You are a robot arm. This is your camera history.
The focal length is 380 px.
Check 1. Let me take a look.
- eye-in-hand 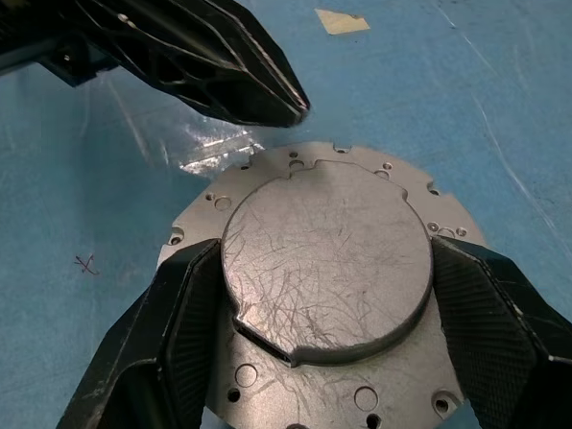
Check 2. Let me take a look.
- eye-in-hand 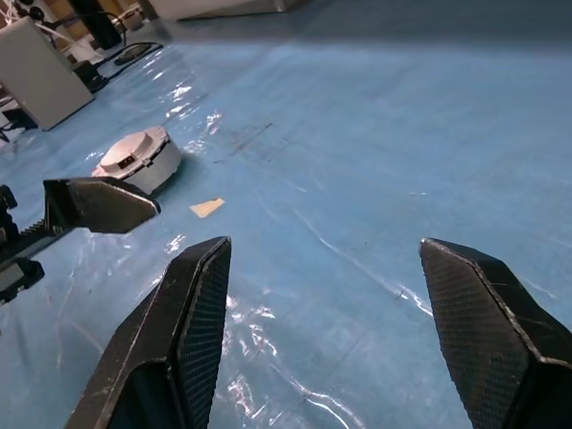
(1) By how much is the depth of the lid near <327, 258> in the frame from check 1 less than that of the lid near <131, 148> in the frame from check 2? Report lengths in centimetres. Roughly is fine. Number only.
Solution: 28
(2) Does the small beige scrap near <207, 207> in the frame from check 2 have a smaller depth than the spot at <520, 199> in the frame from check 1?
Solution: Nope.
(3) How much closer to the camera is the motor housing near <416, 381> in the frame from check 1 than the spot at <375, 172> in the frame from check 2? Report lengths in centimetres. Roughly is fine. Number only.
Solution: 19
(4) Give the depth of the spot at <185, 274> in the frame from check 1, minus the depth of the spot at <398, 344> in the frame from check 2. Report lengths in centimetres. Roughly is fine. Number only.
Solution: -10
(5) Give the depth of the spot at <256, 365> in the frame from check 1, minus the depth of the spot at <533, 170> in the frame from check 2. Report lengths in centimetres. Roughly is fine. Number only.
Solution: -14
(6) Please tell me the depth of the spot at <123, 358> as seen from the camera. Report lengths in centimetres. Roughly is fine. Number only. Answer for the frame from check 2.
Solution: 6
